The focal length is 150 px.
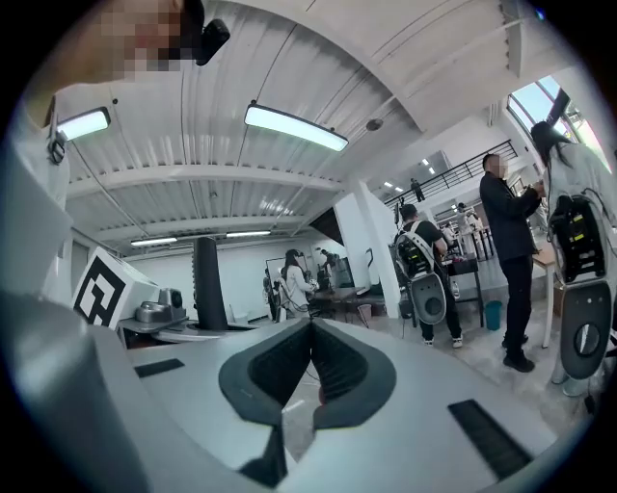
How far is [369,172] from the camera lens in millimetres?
2339

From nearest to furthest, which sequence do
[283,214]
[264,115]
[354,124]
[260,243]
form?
1. [264,115]
2. [354,124]
3. [283,214]
4. [260,243]

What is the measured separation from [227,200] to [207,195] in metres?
0.40

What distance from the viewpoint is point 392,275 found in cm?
232.6

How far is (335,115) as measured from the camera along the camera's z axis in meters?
1.35

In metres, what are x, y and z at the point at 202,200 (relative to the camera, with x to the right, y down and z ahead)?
(-2.024, -0.878, 2.273)

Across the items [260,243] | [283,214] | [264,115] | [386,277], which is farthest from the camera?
[260,243]

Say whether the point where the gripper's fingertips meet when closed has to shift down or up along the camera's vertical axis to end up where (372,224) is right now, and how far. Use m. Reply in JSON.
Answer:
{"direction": "up", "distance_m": 0.460}

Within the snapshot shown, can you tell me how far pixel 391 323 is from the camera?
207.3 cm

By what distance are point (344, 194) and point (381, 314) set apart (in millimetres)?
2552

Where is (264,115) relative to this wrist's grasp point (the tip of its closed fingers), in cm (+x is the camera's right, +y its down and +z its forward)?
(-39.2, -118.1, 84.1)

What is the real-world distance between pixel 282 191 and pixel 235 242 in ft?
8.04

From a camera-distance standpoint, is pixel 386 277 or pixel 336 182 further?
pixel 336 182

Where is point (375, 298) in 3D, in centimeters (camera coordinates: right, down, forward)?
(129.7, 102.4, 273.5)

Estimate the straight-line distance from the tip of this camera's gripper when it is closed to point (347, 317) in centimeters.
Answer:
329.1

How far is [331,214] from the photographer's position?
4138 millimetres

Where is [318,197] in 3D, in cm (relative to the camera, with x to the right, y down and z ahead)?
(16.9, -121.6, 342.4)

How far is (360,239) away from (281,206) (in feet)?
6.76

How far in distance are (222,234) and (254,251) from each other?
1243 millimetres

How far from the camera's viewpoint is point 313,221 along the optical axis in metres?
4.62

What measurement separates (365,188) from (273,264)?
8.864ft

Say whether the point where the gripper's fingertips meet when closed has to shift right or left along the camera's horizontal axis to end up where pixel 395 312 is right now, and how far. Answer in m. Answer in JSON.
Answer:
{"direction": "right", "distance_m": 1.466}

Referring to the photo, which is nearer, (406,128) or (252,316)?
(406,128)

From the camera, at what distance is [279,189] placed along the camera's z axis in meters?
2.70

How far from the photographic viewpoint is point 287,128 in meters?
1.15

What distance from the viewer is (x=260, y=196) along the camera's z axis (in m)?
2.79
